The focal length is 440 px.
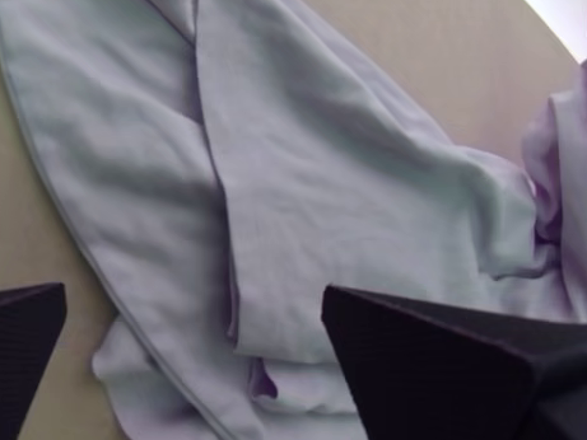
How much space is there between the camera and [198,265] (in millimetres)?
178

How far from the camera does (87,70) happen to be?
0.155m

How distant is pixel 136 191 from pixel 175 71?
2.21 inches

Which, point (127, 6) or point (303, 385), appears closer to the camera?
point (127, 6)

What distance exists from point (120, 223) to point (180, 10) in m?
0.098

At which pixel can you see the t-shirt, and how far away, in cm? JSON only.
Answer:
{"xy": [325, 177], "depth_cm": 20.6}

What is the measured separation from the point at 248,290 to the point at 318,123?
0.084m

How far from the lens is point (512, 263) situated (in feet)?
0.848

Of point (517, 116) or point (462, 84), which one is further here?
point (517, 116)

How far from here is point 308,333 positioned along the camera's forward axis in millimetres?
194

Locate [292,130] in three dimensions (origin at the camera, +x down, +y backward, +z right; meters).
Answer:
(-0.041, -0.199, 0.000)

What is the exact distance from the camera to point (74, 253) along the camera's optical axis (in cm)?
15.8

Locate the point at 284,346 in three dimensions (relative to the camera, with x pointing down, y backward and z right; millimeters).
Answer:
(56, -190, -2)

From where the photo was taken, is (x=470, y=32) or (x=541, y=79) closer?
(x=470, y=32)

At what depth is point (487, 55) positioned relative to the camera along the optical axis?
359 mm

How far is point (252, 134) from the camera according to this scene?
7.46 inches

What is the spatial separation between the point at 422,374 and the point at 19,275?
0.146 metres

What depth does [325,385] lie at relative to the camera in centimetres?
20.5
